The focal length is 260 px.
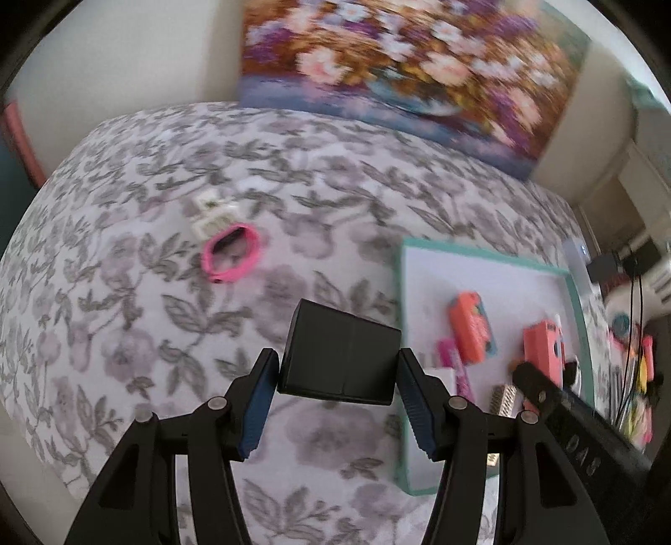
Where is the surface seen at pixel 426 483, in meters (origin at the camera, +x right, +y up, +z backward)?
(0.082, -0.173, -0.169)

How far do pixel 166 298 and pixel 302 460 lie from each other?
0.195m

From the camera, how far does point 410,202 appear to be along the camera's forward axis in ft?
1.002

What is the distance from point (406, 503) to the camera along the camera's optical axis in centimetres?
16.0

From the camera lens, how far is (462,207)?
0.318 meters

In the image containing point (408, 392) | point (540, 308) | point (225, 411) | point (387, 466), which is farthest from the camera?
point (540, 308)

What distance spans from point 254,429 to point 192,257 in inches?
8.70

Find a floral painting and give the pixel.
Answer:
[398, 63]

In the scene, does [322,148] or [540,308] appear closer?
[540,308]

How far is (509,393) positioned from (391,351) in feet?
0.586

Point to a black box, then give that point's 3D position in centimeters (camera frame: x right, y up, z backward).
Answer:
(339,356), at (0.2, -2.8, -10.4)

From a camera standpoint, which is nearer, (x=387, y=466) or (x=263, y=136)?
(x=387, y=466)

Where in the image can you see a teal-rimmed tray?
[400,302]

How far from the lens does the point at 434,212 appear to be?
304 mm

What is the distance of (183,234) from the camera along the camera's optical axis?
24.9cm

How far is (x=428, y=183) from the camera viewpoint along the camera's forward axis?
32.8 cm

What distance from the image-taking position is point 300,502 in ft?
0.510

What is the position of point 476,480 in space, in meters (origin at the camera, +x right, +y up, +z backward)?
(0.034, -0.046, -0.042)

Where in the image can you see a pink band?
[230,253]

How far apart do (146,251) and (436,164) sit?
16.70 inches

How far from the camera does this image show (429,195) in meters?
0.317
